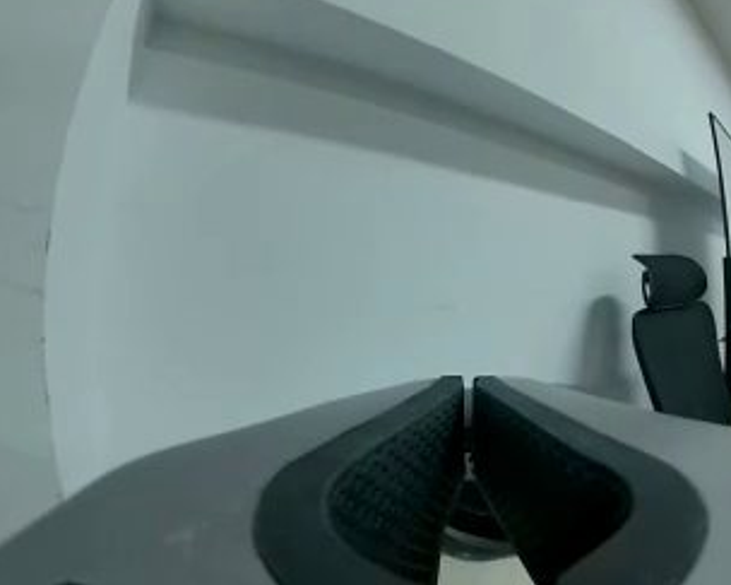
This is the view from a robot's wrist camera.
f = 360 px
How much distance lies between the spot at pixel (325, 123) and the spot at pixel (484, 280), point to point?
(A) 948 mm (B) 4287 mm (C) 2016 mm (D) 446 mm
D
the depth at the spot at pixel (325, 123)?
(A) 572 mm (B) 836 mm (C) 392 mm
A
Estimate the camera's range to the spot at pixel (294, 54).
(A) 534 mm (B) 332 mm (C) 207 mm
A
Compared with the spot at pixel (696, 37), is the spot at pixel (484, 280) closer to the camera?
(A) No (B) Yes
B
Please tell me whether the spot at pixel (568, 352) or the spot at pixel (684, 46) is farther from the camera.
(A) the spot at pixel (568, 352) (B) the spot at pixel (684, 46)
B
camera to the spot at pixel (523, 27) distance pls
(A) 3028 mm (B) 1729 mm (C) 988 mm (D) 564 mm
D
